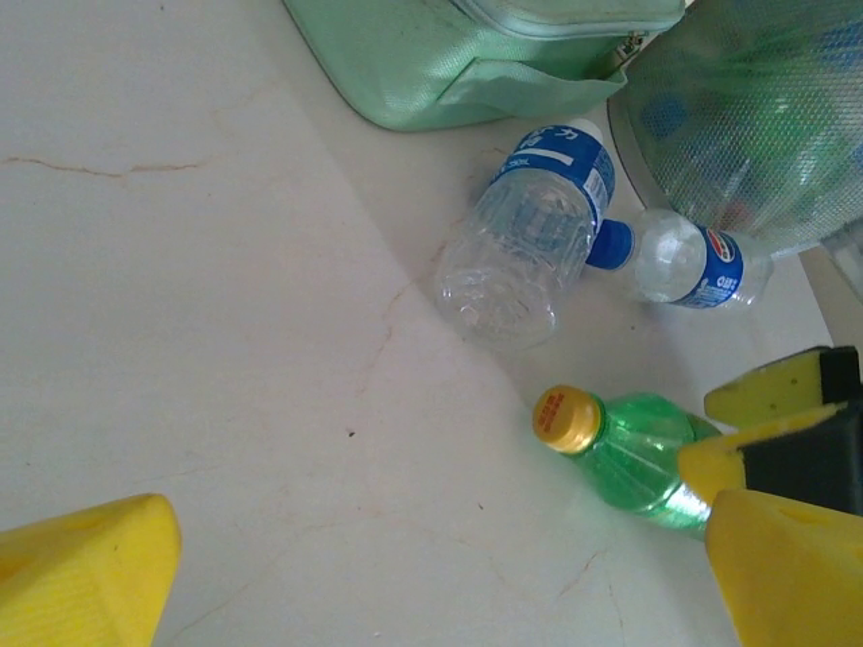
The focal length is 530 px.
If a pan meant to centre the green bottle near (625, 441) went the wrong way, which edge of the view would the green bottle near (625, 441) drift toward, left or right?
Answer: Right
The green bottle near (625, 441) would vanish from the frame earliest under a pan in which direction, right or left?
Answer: Left
